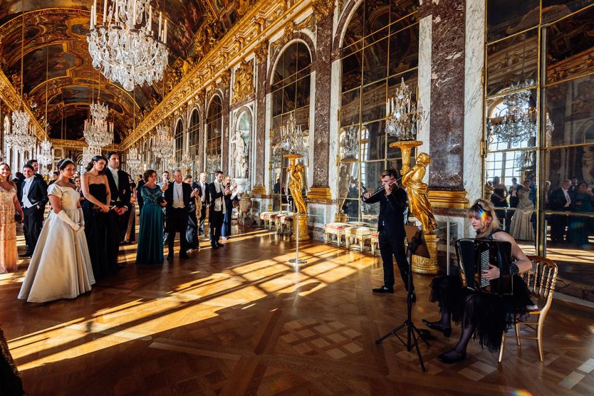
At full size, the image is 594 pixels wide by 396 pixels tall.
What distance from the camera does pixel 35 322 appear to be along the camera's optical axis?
303cm

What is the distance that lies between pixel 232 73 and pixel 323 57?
639 centimetres

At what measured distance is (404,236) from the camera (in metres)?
4.05

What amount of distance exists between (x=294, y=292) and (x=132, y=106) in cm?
3505

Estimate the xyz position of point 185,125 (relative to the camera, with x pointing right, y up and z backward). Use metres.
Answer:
(-6.95, 4.55, -19.36)

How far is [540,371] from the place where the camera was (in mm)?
2334

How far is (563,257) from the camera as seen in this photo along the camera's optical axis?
4.25 meters

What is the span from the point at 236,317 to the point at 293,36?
29.8 ft

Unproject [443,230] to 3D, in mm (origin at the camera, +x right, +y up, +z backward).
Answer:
(2632, -582, -5543)

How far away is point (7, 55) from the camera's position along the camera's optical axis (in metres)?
17.7

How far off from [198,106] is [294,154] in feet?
36.9

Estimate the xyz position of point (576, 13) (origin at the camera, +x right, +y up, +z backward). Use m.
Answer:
(3.72, 2.45, -4.11)

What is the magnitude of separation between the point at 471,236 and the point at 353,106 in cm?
417

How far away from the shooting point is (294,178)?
811 centimetres

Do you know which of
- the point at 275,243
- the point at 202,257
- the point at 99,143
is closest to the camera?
the point at 202,257

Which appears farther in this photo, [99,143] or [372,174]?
[99,143]

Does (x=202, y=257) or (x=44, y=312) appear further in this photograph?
(x=202, y=257)

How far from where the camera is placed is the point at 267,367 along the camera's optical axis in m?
2.31

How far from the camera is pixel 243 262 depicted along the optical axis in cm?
581

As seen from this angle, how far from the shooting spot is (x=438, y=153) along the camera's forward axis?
572 cm

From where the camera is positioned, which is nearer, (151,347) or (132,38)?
(151,347)

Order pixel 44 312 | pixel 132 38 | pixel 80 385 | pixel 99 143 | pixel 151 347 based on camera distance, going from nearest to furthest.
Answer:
1. pixel 80 385
2. pixel 151 347
3. pixel 44 312
4. pixel 132 38
5. pixel 99 143

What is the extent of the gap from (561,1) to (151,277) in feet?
23.3
